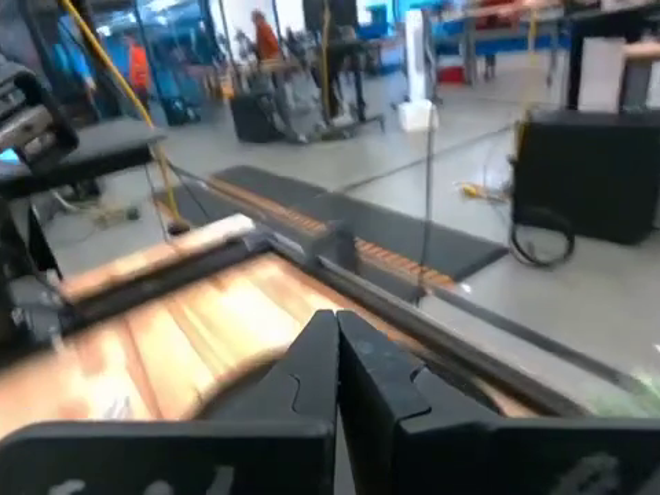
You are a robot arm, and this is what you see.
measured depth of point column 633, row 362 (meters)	1.51
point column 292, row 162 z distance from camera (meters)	4.11
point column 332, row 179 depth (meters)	3.53
